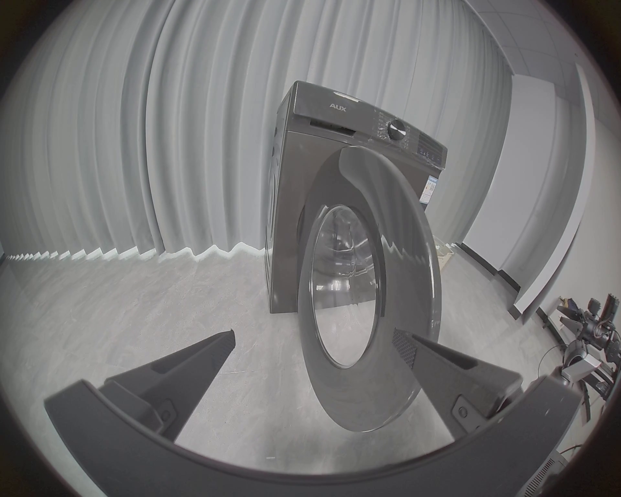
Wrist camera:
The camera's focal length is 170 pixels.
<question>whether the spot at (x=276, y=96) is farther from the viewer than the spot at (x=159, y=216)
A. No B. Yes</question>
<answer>A</answer>
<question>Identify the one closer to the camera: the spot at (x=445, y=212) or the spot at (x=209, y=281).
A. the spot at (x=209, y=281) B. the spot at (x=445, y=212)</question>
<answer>A</answer>
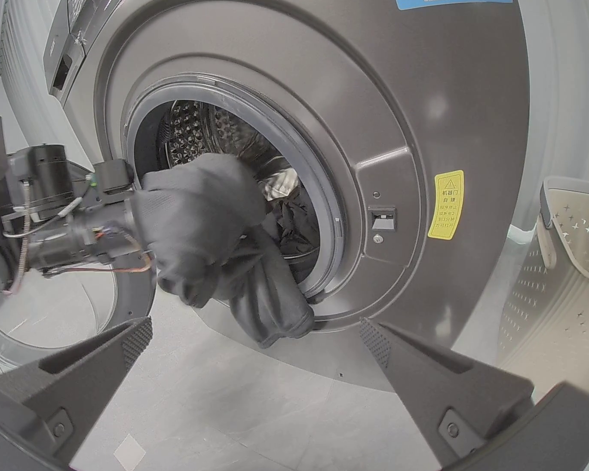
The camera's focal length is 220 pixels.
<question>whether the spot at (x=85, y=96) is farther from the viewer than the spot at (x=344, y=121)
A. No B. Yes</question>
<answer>B</answer>
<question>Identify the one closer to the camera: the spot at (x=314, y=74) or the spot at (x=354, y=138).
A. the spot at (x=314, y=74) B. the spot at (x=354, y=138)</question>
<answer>A</answer>
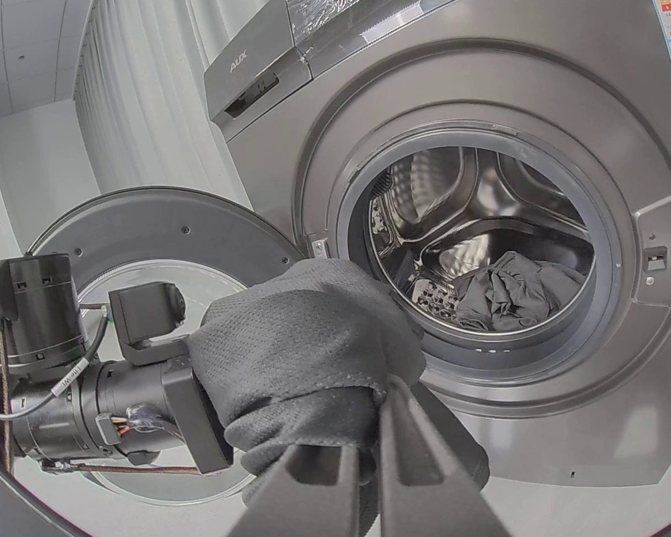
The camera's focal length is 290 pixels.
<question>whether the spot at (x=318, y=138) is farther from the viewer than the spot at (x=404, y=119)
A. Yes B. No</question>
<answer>A</answer>
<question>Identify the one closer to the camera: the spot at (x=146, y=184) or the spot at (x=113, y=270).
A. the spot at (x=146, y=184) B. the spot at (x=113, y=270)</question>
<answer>B</answer>
